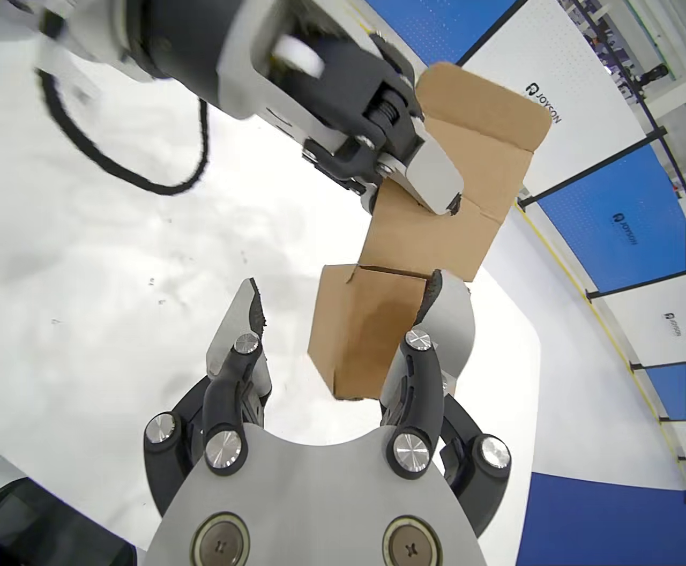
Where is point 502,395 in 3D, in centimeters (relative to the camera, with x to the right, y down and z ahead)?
(32.6, 19.6, 43.4)

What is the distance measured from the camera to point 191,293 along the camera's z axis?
0.253 m

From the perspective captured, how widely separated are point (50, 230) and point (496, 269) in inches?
86.87

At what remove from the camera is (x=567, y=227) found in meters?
2.367

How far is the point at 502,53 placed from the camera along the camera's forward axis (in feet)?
5.797

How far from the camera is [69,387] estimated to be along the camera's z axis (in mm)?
193

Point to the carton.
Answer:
(429,236)

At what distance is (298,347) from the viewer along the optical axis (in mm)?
287

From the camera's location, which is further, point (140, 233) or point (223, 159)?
point (223, 159)

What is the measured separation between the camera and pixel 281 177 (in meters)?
0.345

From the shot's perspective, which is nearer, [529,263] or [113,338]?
[113,338]

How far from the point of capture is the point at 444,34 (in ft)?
6.213

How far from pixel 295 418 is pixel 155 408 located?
0.125m

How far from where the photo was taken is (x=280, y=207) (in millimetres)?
329

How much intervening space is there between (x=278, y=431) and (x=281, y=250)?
192 millimetres

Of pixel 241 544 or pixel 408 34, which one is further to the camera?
pixel 408 34

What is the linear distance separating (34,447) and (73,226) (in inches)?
6.89

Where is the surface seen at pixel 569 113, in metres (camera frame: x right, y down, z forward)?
(2.023, -1.380, 1.786)
